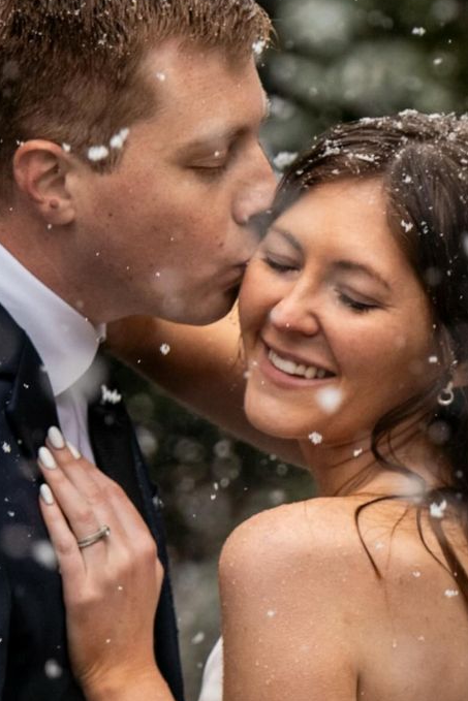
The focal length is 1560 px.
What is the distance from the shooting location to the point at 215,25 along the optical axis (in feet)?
9.57

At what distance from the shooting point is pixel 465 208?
2.69 metres

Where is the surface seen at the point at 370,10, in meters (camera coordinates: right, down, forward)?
(0.41, -1.03, 4.73)

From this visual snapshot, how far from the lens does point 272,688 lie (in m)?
2.49

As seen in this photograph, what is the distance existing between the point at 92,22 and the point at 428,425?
37.7 inches

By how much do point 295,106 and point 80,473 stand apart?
2440 millimetres

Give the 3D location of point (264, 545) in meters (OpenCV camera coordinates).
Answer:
(0.05, 0.32, 2.52)

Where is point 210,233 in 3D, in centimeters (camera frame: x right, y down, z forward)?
(-5, -22, 295)

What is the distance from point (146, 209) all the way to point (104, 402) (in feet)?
1.58

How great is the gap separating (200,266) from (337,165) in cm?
36

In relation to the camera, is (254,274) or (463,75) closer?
(254,274)

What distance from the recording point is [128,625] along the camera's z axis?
2.82m

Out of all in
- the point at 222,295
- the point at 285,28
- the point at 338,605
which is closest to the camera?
the point at 338,605

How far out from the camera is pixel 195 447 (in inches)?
234

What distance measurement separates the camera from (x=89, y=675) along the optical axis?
281 cm

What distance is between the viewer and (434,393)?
2793mm

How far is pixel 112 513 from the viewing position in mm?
2895

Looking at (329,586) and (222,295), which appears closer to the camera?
(329,586)

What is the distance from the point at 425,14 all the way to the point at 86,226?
229cm

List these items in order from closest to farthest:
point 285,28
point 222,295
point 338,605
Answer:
point 338,605
point 222,295
point 285,28

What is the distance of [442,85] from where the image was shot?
15.9ft

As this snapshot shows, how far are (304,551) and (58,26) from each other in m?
1.07

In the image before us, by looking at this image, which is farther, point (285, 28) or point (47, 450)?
point (285, 28)
